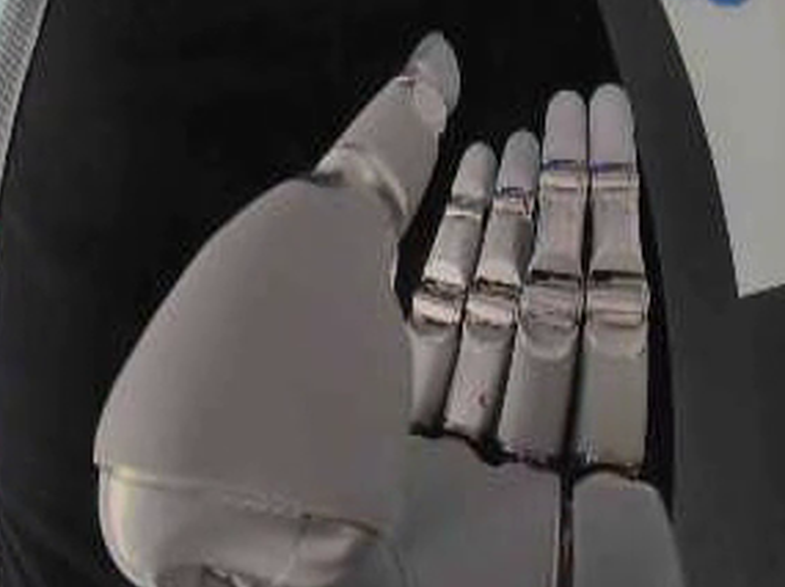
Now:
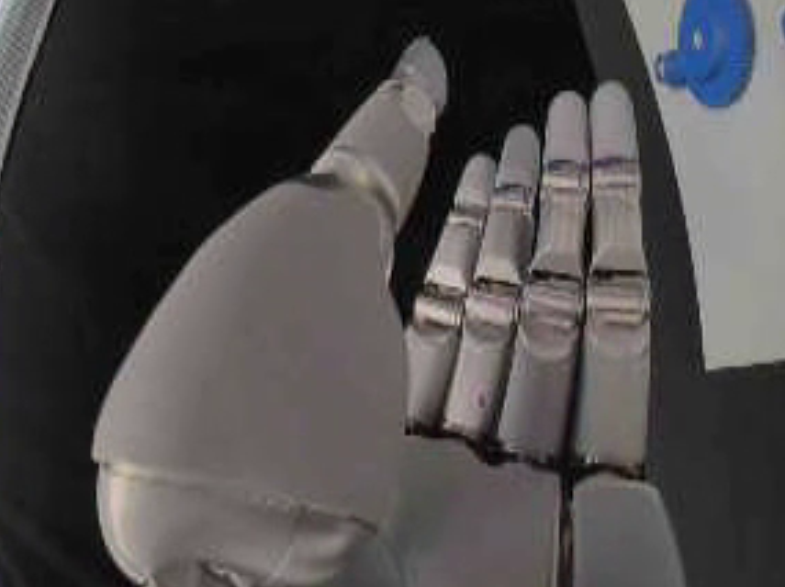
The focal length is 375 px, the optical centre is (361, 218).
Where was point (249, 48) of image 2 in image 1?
[243, 23]
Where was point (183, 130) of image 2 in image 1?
[180, 113]
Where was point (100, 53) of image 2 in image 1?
[95, 48]
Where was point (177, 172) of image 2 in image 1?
[177, 155]
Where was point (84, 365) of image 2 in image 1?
[94, 359]
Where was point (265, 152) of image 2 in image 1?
[264, 126]
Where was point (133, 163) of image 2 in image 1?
[133, 152]
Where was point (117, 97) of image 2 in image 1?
[113, 89]
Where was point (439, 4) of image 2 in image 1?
out of view
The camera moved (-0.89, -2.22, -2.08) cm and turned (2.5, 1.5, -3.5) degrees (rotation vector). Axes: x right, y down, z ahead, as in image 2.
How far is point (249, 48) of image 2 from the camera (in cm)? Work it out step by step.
Same point in image 1: (243, 23)
Lens distortion: too large to triangulate
Estimated depth ≈ 90.1 cm
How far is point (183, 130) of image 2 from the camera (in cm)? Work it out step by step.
Same point in image 1: (180, 113)
Lens distortion: too large to triangulate
Estimated depth ≈ 89.7 cm
